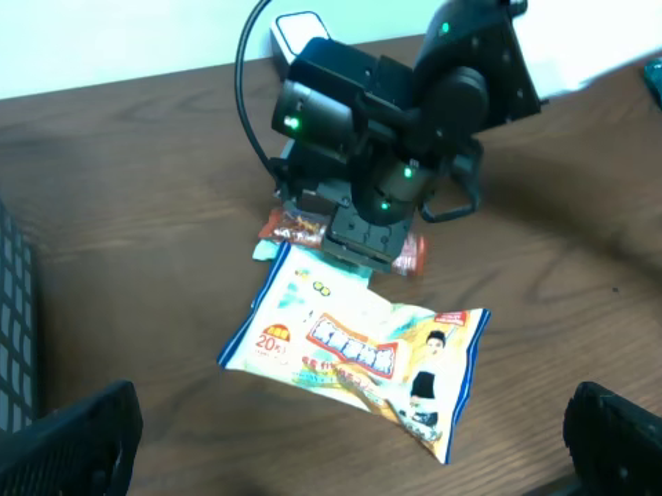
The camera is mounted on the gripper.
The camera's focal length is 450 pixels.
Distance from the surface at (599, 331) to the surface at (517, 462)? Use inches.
About 6.9 inches
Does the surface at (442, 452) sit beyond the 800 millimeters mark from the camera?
Nope
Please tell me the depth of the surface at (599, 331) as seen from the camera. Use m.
About 0.457 meters
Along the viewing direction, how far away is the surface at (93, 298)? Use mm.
About 465 millimeters
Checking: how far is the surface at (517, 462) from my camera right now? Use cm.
About 37.6 centimeters
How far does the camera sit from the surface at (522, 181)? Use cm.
About 59.7 centimeters
